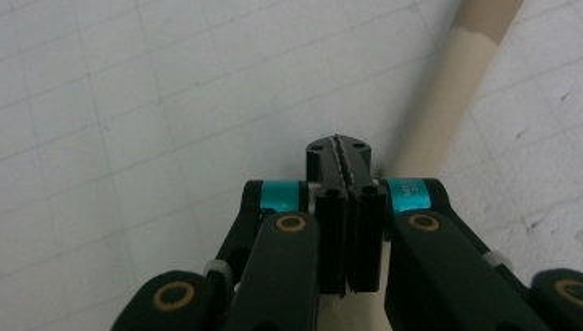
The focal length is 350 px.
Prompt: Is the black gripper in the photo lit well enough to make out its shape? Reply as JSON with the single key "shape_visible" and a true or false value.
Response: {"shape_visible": true}

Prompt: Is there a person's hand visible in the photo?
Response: No, there's no hand in view.

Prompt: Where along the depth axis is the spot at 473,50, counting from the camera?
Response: 112 millimetres

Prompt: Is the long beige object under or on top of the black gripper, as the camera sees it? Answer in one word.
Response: Under

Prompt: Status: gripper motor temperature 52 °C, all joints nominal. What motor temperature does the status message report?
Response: 52 °C

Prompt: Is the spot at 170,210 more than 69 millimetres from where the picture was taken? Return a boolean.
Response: True

